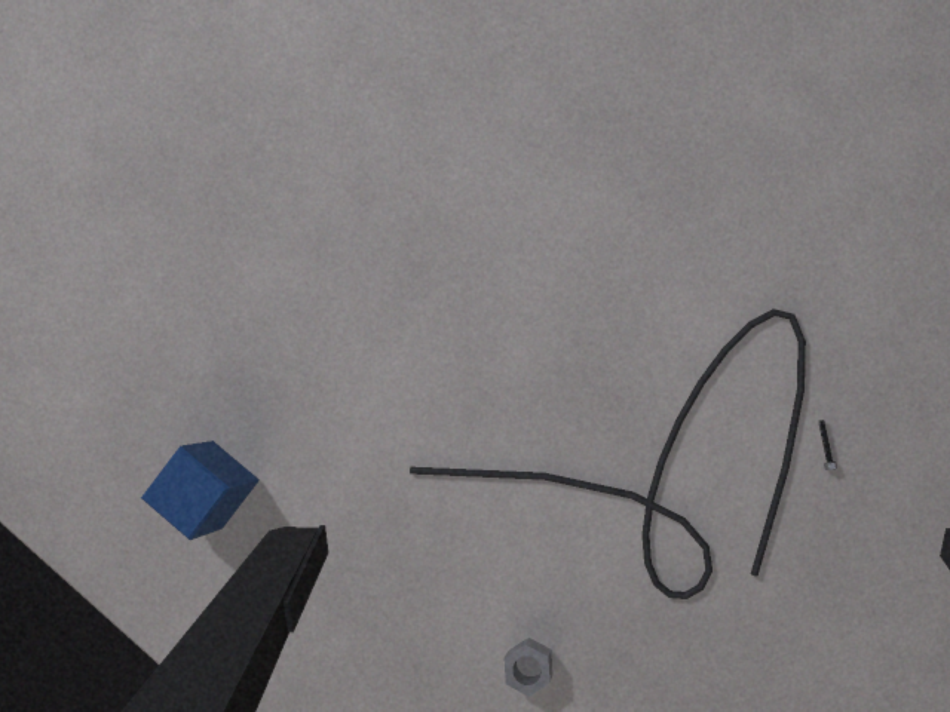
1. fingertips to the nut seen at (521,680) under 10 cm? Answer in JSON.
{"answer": false}
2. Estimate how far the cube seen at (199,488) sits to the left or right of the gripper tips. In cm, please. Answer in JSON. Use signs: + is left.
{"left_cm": 16.6}
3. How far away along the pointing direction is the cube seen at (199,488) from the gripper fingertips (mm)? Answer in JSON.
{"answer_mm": 203}
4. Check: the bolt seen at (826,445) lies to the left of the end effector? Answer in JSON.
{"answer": false}
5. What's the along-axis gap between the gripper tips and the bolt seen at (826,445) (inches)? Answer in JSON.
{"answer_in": 8.2}
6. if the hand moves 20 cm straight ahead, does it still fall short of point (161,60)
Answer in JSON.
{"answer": true}
